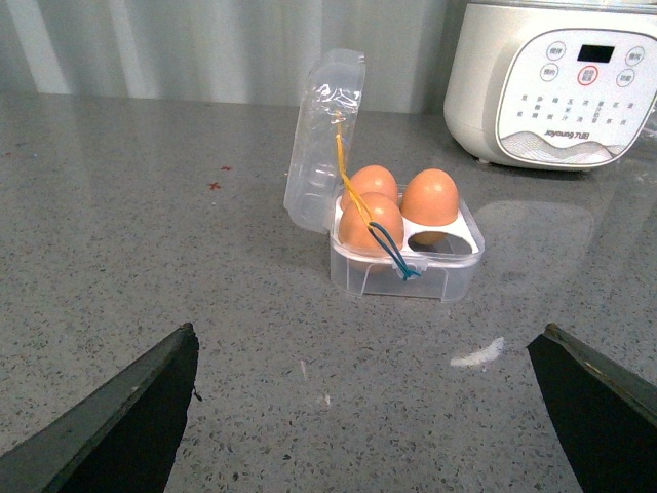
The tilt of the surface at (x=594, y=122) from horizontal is 90 deg.
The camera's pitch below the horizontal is 32 deg.
